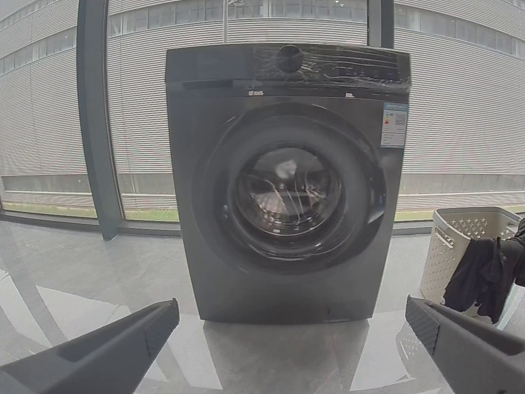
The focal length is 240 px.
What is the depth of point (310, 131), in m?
0.551
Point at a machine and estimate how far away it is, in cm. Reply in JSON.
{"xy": [288, 140], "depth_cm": 55.6}
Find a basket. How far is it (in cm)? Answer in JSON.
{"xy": [443, 244], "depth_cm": 71.6}
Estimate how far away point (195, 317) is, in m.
0.755
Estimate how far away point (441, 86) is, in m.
1.135
